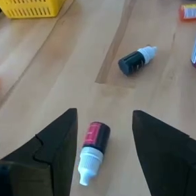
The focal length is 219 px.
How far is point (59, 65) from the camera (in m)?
0.25
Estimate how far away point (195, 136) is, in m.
0.17
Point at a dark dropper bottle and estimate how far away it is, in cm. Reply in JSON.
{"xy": [136, 61], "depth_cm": 22.6}
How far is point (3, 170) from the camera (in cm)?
3.5
